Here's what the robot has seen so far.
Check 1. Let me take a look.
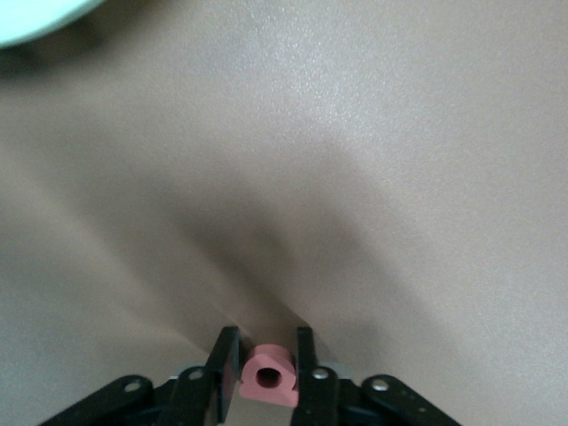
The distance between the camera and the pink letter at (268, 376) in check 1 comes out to 153mm.
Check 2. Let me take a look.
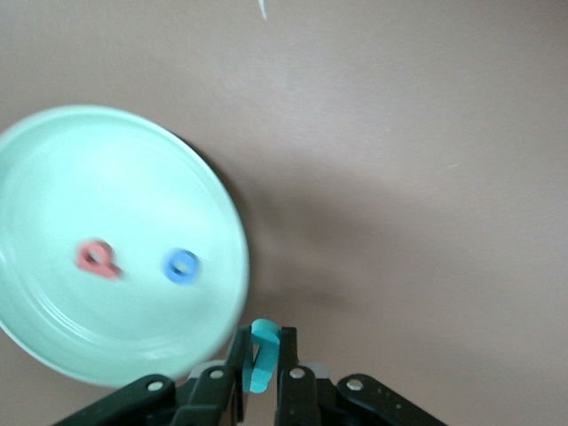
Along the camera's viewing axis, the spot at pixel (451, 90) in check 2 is 228mm out.
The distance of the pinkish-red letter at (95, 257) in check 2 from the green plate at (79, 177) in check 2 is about 60mm.
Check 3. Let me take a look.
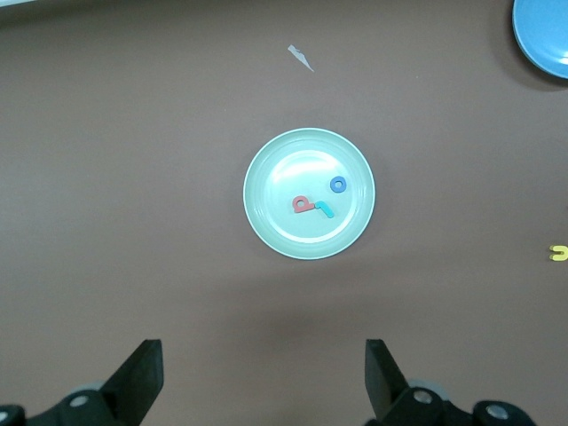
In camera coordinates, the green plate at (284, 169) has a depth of 536mm.
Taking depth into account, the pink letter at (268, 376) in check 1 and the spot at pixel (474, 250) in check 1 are 106mm apart.
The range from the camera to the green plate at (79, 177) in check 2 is 245mm.
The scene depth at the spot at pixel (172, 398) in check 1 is 99mm.
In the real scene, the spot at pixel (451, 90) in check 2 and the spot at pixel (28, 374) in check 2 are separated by 397mm, point to point.
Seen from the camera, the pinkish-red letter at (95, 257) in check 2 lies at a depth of 258mm.
